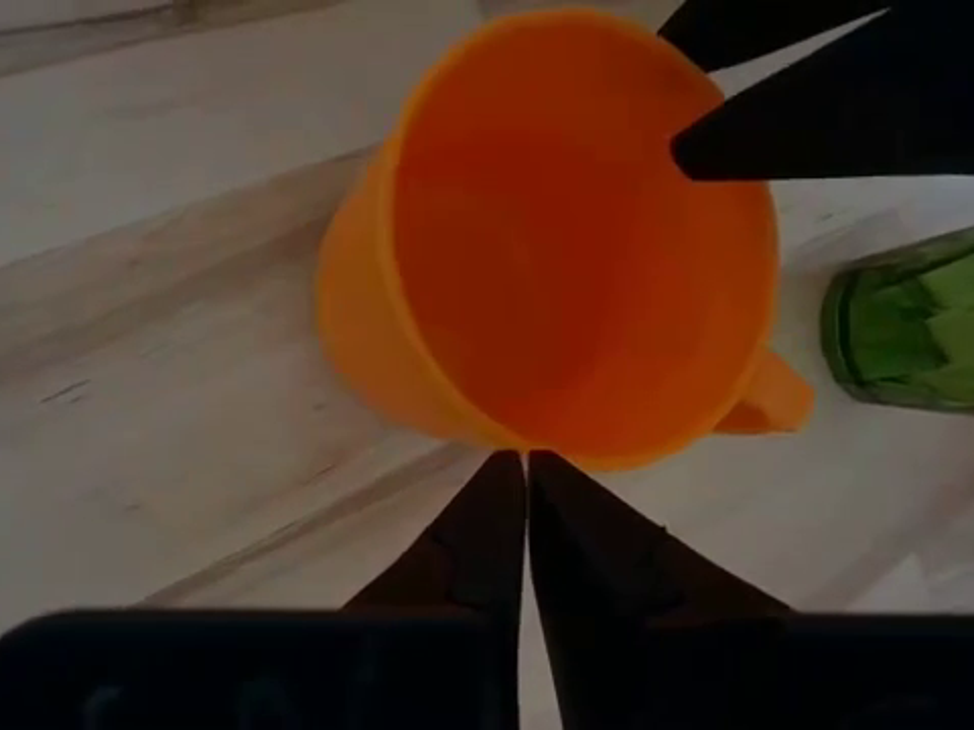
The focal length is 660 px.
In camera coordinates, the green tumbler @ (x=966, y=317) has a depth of 214 mm.
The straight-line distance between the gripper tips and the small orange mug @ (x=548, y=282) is 94 mm.
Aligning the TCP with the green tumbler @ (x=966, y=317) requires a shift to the right.
